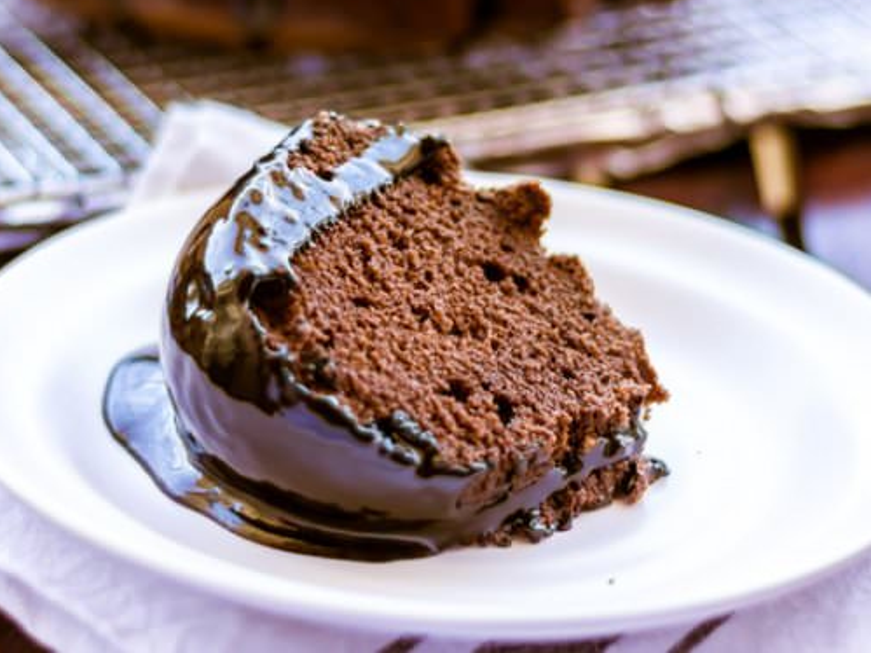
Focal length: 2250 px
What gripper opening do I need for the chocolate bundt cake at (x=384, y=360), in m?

0.081

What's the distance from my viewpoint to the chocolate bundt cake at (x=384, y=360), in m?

0.429

